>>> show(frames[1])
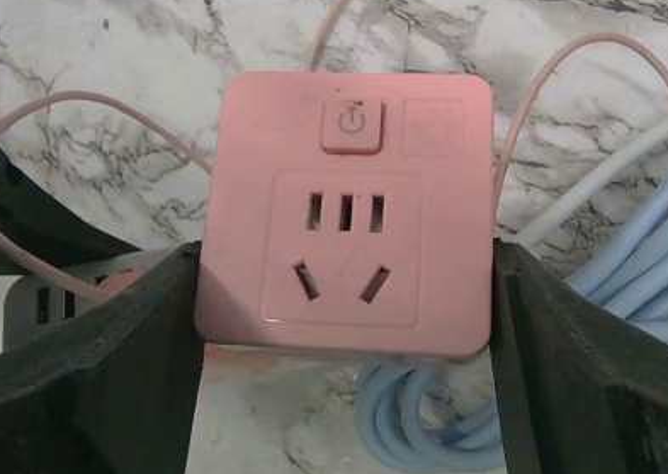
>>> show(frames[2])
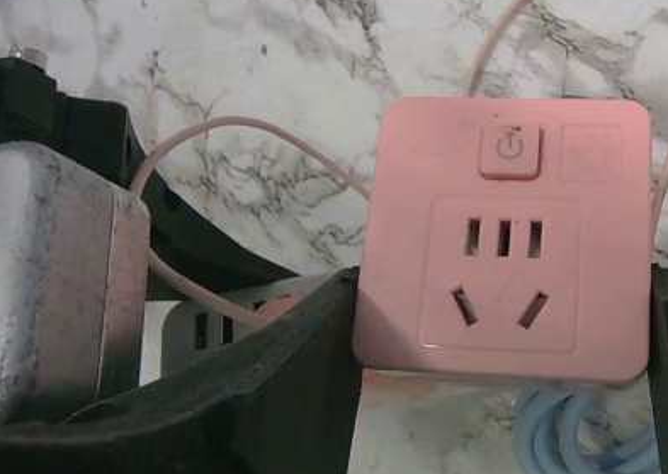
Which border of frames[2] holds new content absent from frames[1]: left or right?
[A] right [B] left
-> [B] left
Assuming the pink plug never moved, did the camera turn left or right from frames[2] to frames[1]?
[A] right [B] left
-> [A] right
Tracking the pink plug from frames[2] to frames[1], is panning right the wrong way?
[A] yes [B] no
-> [A] yes
